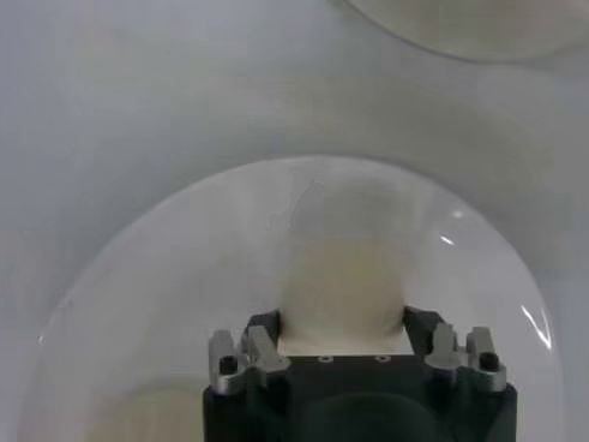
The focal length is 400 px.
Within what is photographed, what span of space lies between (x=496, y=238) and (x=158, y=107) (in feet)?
0.683

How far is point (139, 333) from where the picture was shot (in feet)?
0.715

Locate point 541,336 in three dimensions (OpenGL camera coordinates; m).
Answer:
(0.153, -0.072, -0.230)

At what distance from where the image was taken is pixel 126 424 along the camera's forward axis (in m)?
0.220

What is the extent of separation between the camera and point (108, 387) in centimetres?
21.7

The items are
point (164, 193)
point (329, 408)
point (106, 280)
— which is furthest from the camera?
point (164, 193)

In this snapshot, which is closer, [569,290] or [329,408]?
[329,408]

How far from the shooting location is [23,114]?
222 mm

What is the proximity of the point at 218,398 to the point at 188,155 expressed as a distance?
0.138 m

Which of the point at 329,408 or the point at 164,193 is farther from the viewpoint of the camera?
the point at 164,193

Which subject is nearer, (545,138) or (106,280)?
(106,280)

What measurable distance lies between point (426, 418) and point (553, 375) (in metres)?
0.162

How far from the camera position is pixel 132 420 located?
221mm

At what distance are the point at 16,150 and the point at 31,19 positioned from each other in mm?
70

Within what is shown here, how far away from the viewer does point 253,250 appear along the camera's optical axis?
224mm

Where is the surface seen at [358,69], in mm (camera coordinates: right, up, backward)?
(40, 94, -243)

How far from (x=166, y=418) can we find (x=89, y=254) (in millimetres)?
101

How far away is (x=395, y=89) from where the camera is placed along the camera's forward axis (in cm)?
24.6

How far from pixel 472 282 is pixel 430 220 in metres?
0.049

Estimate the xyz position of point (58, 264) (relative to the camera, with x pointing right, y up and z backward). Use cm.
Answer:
(-12.8, -2.4, -22.5)

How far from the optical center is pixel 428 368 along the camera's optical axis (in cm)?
15.1

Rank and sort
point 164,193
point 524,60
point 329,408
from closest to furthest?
1. point 329,408
2. point 164,193
3. point 524,60

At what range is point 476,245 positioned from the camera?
0.743 feet
